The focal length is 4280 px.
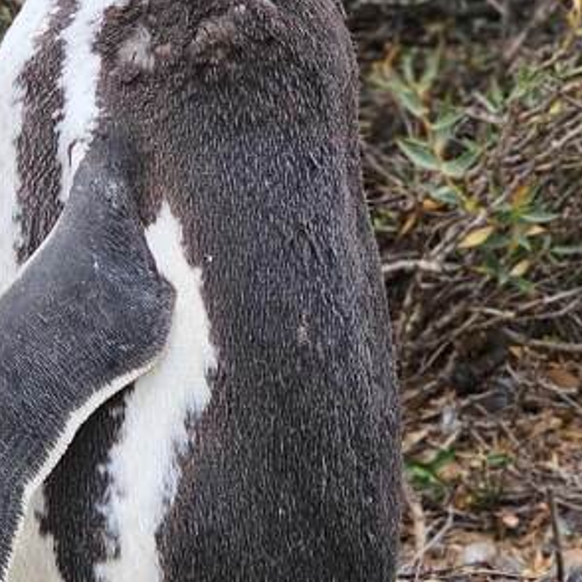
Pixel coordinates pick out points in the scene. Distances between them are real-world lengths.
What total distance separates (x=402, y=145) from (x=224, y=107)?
2.55 meters

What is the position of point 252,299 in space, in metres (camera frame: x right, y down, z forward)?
(-0.05, 0.01, 5.11)

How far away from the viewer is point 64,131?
5198 millimetres

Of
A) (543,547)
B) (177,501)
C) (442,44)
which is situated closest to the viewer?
(177,501)

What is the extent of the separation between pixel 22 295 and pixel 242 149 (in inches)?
15.0

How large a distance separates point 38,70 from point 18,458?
644mm

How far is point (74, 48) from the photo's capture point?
207 inches

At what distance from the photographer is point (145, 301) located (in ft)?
16.3

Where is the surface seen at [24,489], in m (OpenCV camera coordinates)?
(-0.30, 0.22, 4.83)

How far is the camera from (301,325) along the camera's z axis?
5143 millimetres

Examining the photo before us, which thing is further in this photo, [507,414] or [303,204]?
[507,414]

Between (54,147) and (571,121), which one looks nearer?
(54,147)

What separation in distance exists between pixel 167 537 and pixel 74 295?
1.18 feet

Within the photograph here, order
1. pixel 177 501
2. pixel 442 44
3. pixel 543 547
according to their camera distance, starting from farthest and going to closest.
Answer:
pixel 442 44, pixel 543 547, pixel 177 501

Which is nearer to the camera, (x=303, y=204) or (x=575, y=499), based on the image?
(x=303, y=204)

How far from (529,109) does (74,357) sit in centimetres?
298

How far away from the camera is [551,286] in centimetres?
842

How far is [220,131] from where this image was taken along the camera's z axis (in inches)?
203

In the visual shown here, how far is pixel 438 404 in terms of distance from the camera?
8315 millimetres

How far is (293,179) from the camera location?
204 inches

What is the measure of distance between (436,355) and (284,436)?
121 inches

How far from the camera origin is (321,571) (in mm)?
5185

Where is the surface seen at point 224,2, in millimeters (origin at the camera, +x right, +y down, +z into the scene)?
(-81, -350, 5201)
